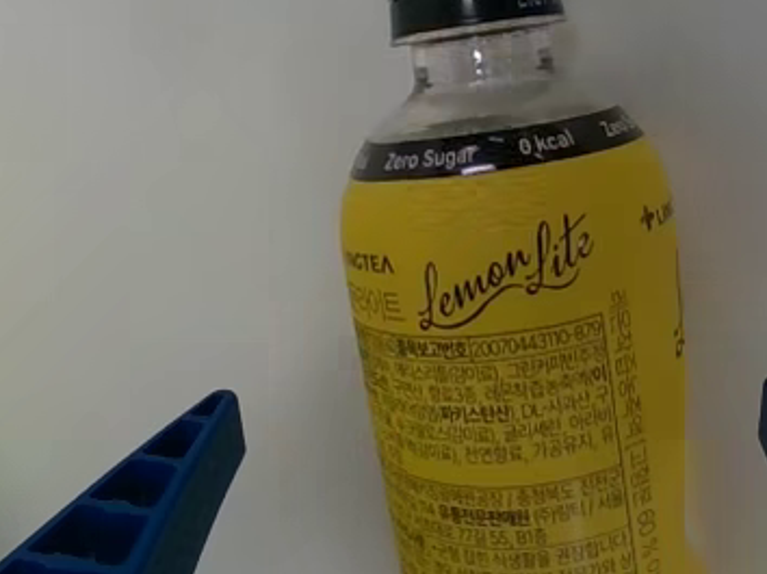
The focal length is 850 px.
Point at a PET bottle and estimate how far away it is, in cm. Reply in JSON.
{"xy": [531, 442], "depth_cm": 13.8}
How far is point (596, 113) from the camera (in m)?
0.147
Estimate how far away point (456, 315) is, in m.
0.136
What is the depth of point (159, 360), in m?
0.246
